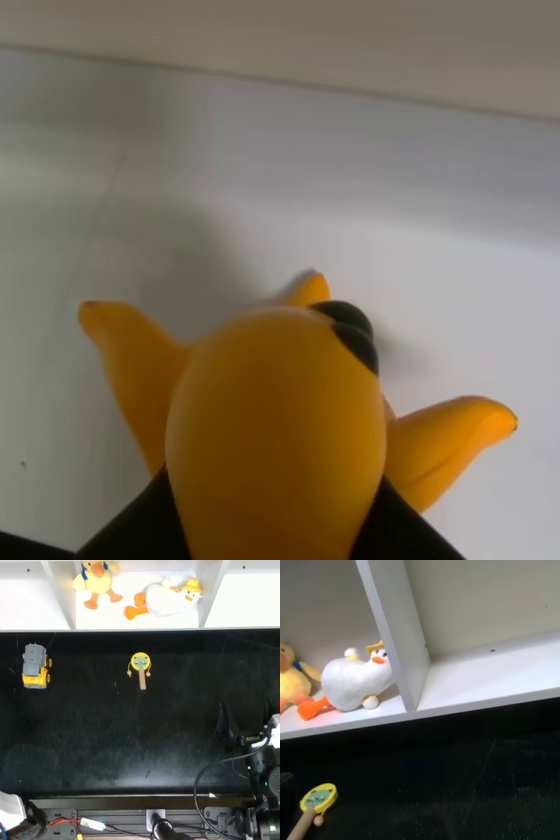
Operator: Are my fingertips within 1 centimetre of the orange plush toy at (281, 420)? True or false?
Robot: False.
